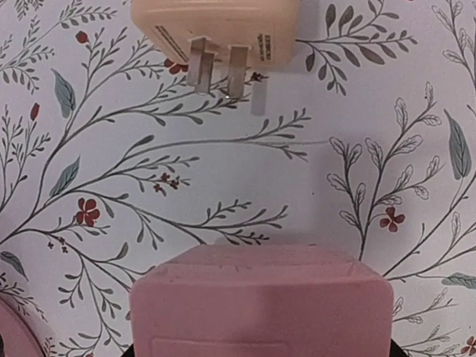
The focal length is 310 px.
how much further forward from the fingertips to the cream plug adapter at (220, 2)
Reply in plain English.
Roughly 0.037 m ahead of the tips.

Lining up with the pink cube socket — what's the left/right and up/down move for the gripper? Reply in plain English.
It needs 0.001 m left and 0.038 m up.

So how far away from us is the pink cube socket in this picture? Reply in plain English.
The depth is 0.058 m.

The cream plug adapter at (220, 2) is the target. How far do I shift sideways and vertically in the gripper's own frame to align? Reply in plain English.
Move 0.013 m left and 0.099 m up.

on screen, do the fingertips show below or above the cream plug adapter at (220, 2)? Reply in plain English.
In the photo, the fingertips are below the cream plug adapter at (220, 2).

